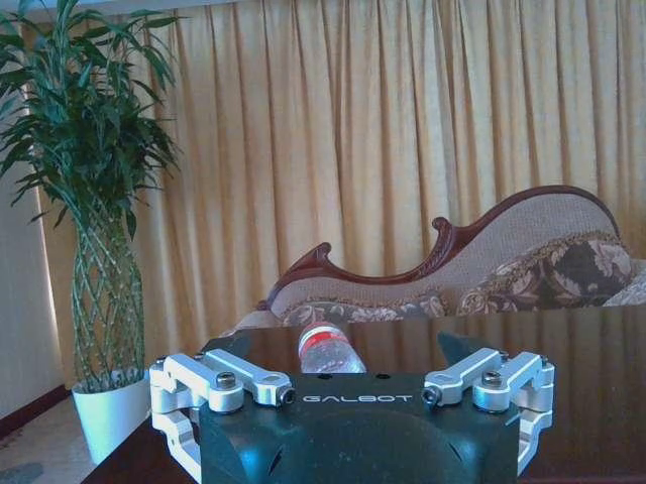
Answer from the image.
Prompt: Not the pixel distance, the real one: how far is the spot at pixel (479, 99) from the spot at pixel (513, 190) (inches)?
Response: Best guess: 22.6 in.

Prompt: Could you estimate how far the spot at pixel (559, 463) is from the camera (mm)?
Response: Roughly 301 mm from the viewpoint.

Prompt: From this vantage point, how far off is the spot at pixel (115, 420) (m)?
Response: 1.756 m, roughly.

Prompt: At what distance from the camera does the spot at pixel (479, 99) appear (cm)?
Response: Maybe 234.4 cm.

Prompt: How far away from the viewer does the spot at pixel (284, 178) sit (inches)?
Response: 95.9 in or so.

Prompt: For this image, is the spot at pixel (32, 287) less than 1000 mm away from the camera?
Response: nope

